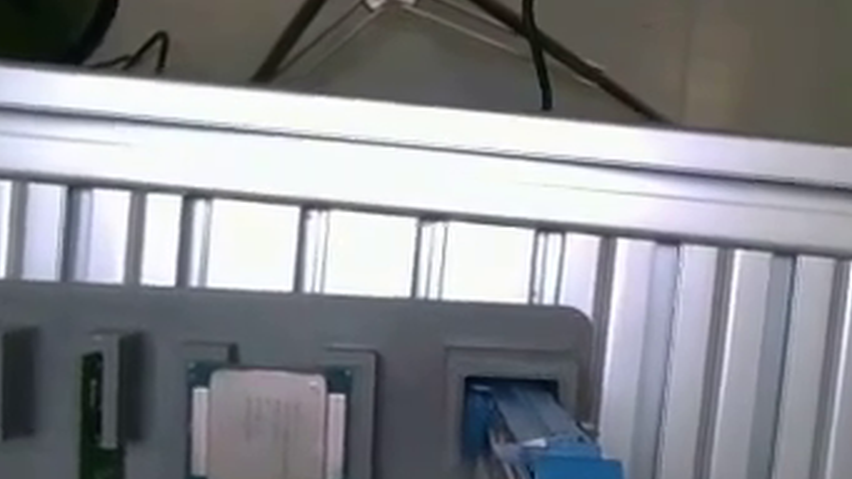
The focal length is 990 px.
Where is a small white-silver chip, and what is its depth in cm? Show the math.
Location: (266, 412)
Opposite edges: (206, 434), (326, 439)
Apparent span = sqrt((326 - 206)^2 + (439 - 434)^2) = 120 px
True span: about 3.8 cm
Distance from the camera = focal length * true span / apparent span = 990 * 3.8 / 120 = 31.4 cm
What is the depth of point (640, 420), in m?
0.339
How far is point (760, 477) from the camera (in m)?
0.342
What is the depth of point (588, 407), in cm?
33.5
